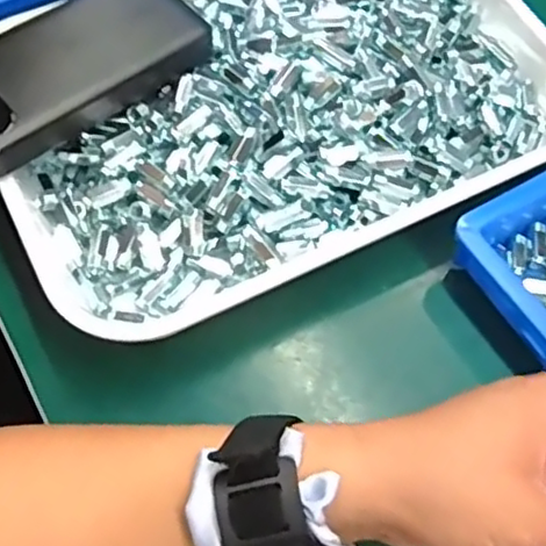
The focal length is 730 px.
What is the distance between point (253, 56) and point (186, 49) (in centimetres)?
4.3

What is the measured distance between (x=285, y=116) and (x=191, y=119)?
0.181ft

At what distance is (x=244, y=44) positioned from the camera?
47.0 centimetres

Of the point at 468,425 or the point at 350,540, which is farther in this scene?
the point at 350,540

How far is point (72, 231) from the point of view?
0.422 metres

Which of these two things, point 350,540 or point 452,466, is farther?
point 350,540

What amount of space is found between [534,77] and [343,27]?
0.432 feet

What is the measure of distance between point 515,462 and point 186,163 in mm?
240

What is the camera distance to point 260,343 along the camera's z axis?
1.405 ft

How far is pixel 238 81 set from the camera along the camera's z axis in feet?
1.472

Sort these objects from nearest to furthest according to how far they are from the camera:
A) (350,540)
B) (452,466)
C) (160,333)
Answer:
(452,466) < (350,540) < (160,333)

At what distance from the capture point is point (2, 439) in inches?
12.78

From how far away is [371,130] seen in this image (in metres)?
0.435

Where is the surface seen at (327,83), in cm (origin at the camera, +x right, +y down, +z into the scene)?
(3.4, -11.5, 44.3)

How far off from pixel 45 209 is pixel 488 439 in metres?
0.276

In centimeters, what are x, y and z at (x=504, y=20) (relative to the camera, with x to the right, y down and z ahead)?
(16.0, -17.3, 49.6)

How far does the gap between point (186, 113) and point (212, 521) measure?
24.1cm

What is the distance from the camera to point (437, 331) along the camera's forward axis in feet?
1.407

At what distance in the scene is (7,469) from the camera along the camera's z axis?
0.316 m

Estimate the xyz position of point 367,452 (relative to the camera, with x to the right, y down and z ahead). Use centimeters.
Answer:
(3.8, 7.2, 29.0)

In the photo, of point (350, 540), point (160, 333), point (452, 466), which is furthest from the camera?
point (160, 333)

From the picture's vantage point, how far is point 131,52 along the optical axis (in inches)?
16.95

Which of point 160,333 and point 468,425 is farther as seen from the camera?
point 160,333
